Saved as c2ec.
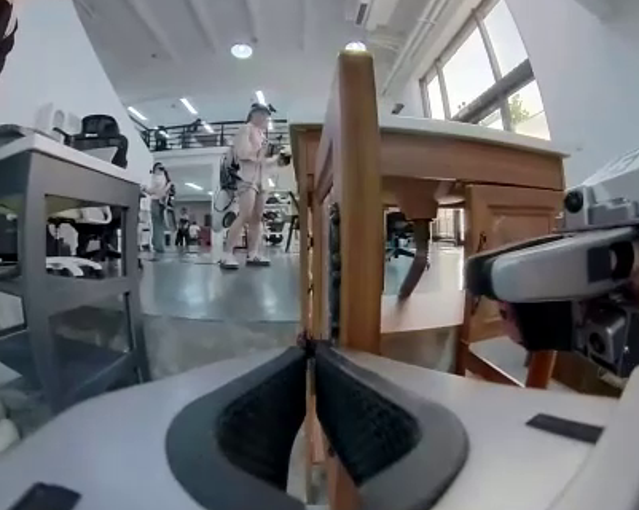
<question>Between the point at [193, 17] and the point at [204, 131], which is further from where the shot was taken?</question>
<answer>point at [204, 131]</answer>
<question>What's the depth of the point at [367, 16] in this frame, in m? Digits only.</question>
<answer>3.81</answer>
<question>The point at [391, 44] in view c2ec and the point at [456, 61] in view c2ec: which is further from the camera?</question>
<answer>point at [391, 44] in view c2ec</answer>
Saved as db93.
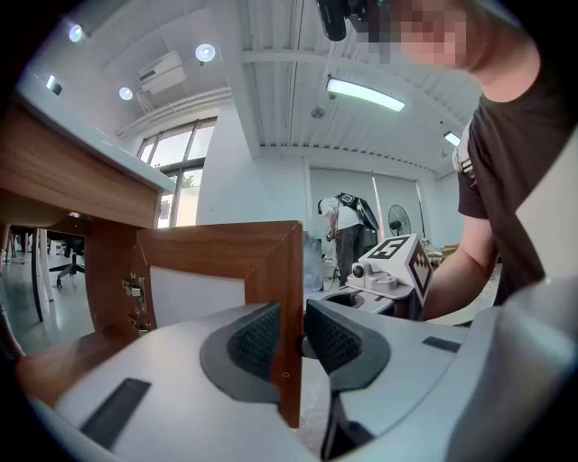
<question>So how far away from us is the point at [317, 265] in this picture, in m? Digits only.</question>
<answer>2.08</answer>
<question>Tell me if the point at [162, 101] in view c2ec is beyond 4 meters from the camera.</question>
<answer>Yes</answer>
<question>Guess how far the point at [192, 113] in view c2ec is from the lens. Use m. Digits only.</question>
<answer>6.53</answer>
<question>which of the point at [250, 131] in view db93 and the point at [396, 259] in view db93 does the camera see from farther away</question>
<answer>point at [250, 131] in view db93</answer>
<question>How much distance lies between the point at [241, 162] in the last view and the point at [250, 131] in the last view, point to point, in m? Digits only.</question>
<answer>0.87</answer>
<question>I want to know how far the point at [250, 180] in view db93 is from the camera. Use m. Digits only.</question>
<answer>2.72</answer>
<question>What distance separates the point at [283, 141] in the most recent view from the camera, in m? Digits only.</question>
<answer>2.62</answer>
